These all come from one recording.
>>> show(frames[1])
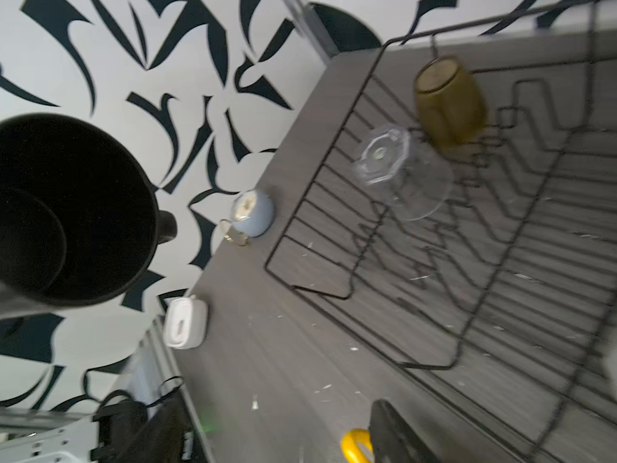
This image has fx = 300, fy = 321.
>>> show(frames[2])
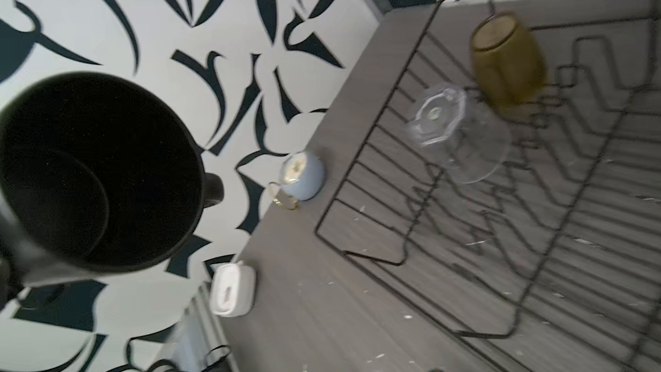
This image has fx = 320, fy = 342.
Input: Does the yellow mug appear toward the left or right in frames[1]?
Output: right
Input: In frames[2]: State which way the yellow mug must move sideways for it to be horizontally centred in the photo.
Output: left
